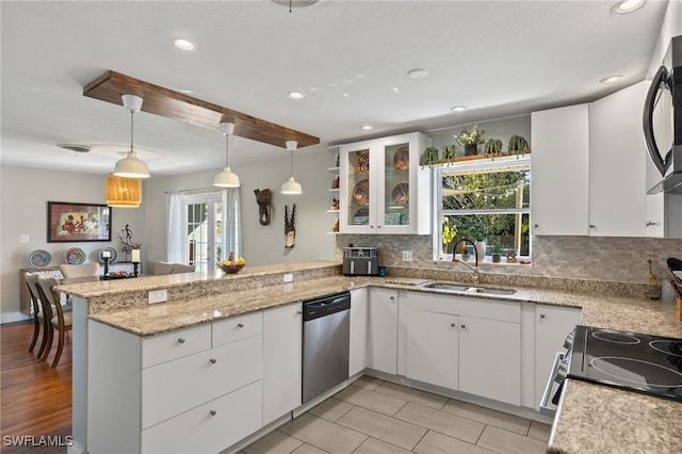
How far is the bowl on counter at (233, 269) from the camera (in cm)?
308.8
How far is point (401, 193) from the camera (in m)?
3.708
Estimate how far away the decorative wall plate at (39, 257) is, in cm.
594.5
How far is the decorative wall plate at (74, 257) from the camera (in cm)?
630.5
